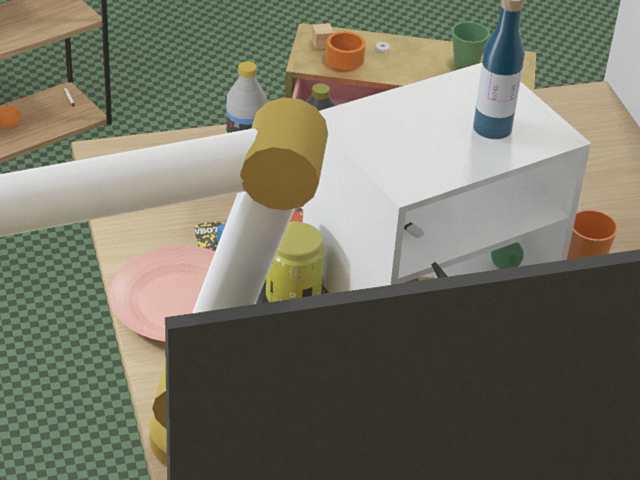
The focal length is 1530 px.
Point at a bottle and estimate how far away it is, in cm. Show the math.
Location: (500, 75)
Opposite edges: (481, 65), (521, 72)
Span in pixels = √((521 - 481)² + (72 - 65)²) = 41 px
True span ≈ 5.9 cm
Depth = focal length · true span / span in pixels = 1530 · 5.9 / 41 = 220.2 cm
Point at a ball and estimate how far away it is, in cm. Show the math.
Location: (508, 256)
Opposite edges: (493, 262), (523, 252)
Span in pixels = √((523 - 493)² + (262 - 252)²) = 32 px
True span ≈ 5.0 cm
Depth = focal length · true span / span in pixels = 1530 · 5.0 / 32 = 239.1 cm
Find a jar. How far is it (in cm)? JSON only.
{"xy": [297, 264], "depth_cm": 232.9}
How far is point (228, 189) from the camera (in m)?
1.816
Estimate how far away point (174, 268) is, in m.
2.454
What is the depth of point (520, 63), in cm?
221.2
